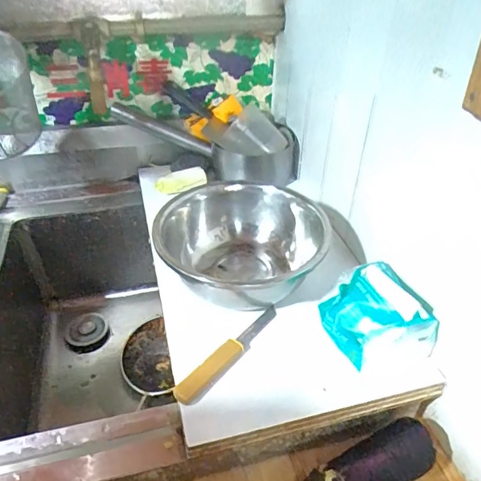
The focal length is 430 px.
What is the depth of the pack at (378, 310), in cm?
52.3
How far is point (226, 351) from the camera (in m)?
0.514
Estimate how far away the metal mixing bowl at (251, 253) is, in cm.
60.6
